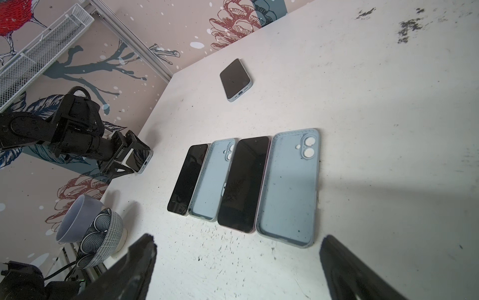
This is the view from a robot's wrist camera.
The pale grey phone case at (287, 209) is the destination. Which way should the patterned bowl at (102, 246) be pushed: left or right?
right
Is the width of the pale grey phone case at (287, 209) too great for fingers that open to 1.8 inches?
Yes.
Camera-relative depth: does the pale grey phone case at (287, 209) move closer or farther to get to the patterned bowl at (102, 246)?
farther
